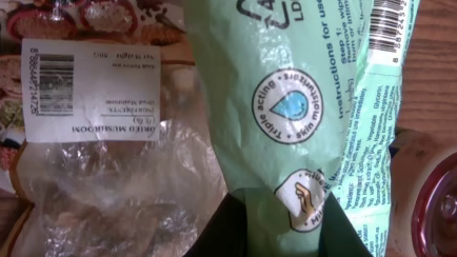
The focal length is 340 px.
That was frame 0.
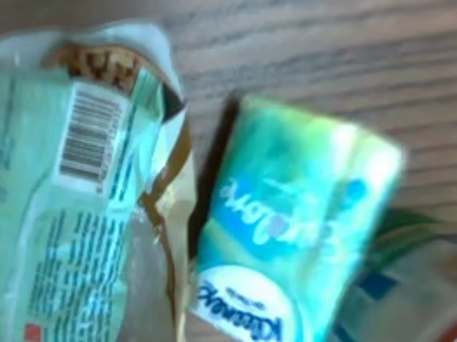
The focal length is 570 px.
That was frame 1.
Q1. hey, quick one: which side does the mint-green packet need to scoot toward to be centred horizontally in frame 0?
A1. left

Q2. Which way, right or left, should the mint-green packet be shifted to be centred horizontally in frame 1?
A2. right

